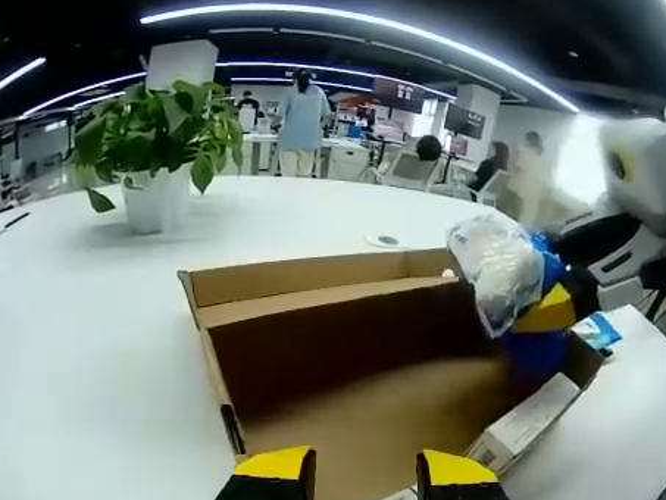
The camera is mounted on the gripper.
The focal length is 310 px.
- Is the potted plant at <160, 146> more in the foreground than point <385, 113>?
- Yes.
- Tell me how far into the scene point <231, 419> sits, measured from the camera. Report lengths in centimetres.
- It's about 12.7 cm away.
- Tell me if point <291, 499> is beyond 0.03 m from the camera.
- Yes.
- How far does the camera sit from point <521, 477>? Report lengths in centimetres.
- 16.6 cm or so.
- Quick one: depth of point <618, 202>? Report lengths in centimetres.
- I'd estimate 15.5 cm.
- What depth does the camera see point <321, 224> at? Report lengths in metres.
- The camera is 0.652 m from point <321, 224>.
